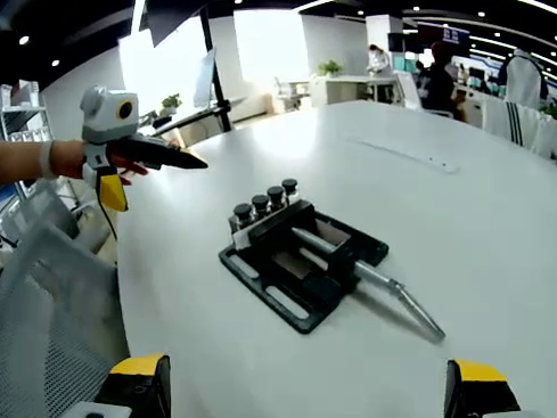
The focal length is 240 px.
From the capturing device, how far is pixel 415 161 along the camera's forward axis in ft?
1.41

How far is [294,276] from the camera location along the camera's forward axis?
21.0 cm

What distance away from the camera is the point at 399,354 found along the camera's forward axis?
0.480ft

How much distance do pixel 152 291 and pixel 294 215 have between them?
0.19 meters

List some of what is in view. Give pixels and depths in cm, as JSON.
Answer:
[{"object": "vise", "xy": [302, 265], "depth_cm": 21.9}]

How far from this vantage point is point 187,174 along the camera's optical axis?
547 millimetres

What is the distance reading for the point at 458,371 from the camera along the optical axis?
6.3 cm

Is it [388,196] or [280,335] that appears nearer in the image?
[280,335]

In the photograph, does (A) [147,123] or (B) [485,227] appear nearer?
(B) [485,227]

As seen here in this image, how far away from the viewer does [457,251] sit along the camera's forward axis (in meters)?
0.22

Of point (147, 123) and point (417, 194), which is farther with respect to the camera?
point (147, 123)

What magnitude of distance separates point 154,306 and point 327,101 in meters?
4.09

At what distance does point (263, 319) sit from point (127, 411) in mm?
162

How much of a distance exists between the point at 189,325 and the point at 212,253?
0.334ft

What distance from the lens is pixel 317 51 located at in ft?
13.70

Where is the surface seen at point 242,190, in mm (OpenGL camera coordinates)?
(-63, 32, -419)

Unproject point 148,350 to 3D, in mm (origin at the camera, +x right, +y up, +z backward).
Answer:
(-134, -132, -185)

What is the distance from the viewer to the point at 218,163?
0.56 m
